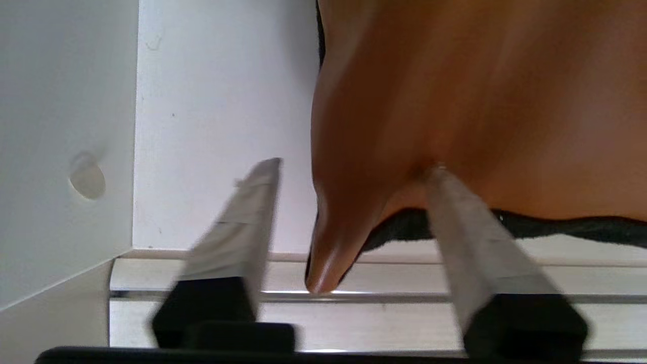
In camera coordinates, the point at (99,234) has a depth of 0.154 m.
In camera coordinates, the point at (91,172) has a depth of 0.142 m.
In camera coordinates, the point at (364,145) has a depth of 0.133 m.
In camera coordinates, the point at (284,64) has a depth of 0.214 m.
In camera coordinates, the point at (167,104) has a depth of 0.202 m.
